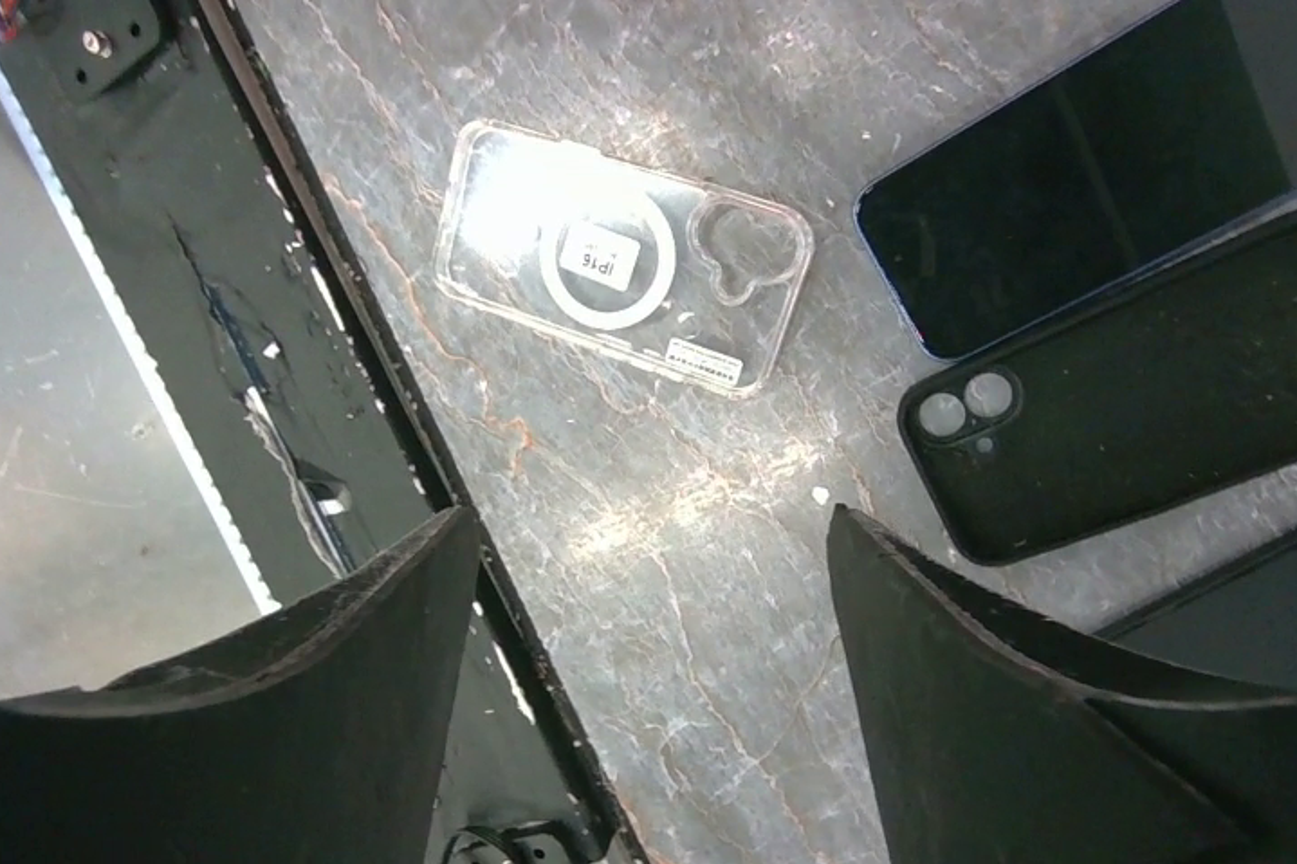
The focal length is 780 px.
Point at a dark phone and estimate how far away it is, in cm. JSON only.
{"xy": [1112, 172], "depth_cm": 25.4}
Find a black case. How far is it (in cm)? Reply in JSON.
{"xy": [1164, 386], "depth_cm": 26.6}
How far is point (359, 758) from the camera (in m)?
0.09
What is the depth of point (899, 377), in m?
0.29
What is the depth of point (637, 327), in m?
0.32
